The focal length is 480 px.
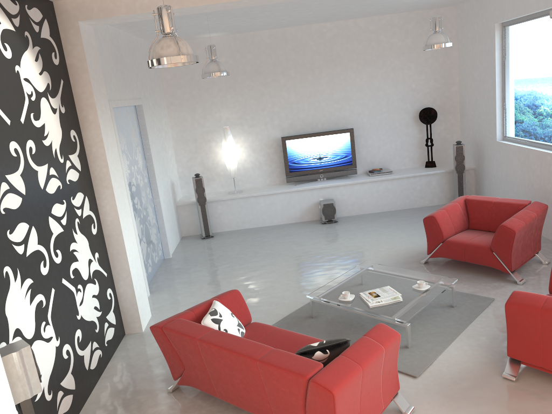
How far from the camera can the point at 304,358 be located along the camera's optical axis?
3111 mm

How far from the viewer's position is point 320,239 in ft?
25.6

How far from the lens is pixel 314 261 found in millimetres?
6857

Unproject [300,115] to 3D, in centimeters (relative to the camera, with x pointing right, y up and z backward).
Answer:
(46, 174, -906)

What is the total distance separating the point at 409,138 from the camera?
920 cm

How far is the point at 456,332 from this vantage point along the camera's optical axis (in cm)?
454

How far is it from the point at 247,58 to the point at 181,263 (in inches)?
156

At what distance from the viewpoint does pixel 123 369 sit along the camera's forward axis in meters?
4.64

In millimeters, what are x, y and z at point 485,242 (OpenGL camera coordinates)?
(2469, -423, -5636)

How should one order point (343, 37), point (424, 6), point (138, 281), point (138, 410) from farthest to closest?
point (343, 37), point (424, 6), point (138, 281), point (138, 410)

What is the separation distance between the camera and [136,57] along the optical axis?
287 inches

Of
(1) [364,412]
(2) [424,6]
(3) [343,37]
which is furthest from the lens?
(3) [343,37]

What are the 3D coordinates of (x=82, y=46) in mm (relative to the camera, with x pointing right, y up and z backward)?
(-1878, 1554, -4632)

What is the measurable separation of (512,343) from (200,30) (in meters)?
6.35

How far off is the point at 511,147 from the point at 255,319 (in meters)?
4.80

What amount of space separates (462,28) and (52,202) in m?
7.54

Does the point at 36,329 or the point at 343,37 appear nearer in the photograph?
the point at 36,329

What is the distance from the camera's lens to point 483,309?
4.89 meters

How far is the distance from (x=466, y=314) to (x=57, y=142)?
4.26 m

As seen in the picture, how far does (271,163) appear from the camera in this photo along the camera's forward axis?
30.4ft

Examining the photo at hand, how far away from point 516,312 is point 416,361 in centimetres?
95

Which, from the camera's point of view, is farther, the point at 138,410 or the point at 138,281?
the point at 138,281

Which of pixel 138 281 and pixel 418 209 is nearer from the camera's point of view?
pixel 138 281
